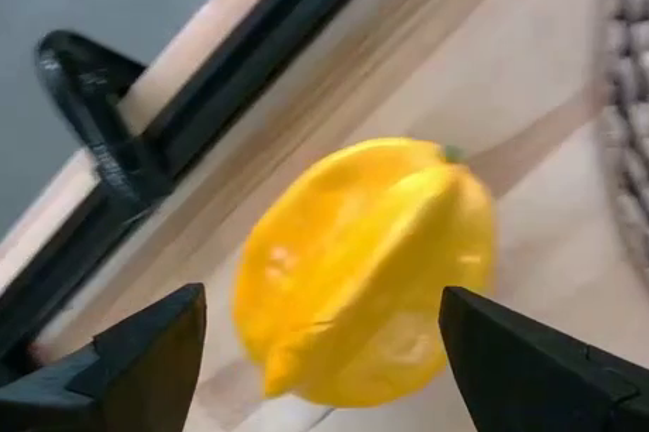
the yellow pepper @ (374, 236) distance along gripper axis:
34 mm
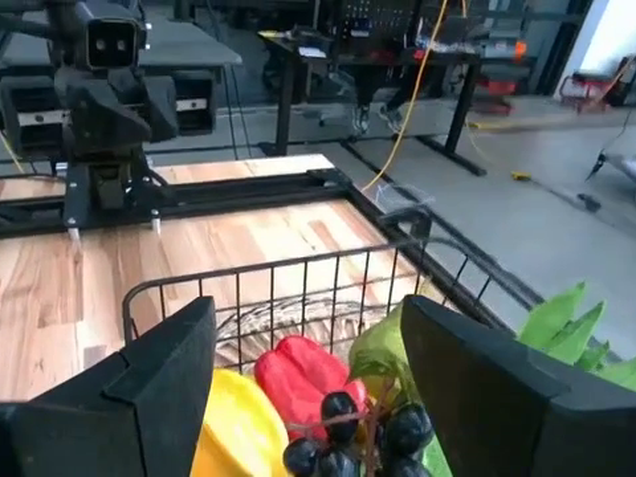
the red pepper distance along gripper axis:
148 mm
